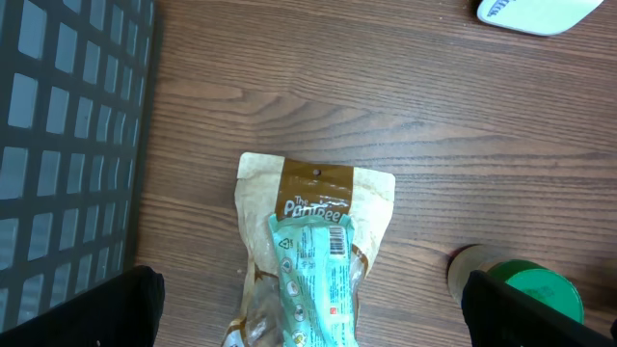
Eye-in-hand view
Q: Tell me how far the end effector's fingertips are from the teal packet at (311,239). In centimeters, please. Reply in plain English.
A: 17.2 centimeters.
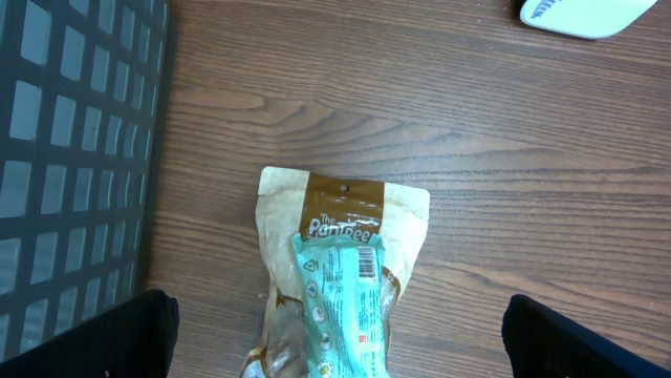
Q: Tell me how far the end effector's fingertips are from the teal packet. In centimeters, please. Reply in plain English.
A: 17.3 centimeters.
